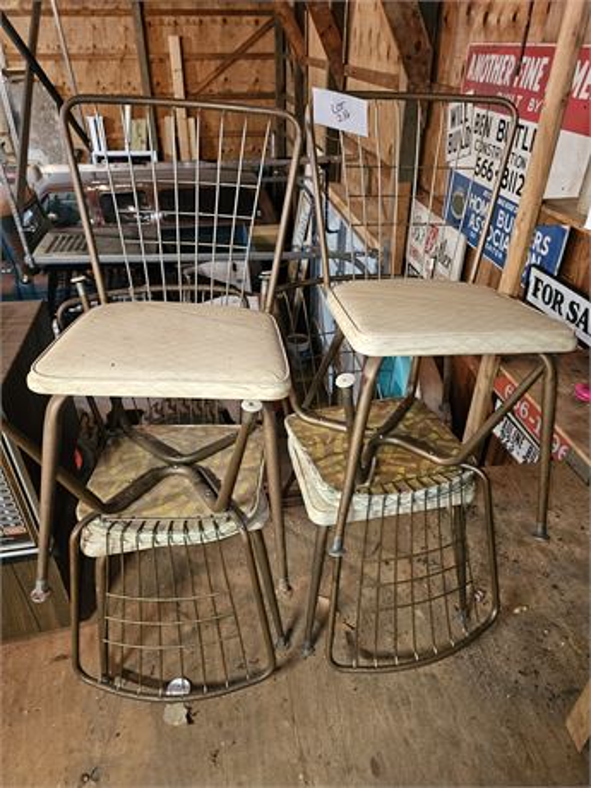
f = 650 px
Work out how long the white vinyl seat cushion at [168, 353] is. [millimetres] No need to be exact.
365 mm
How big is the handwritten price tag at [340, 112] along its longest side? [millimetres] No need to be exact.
114 mm
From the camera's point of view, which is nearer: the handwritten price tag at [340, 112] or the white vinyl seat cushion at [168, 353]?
The white vinyl seat cushion
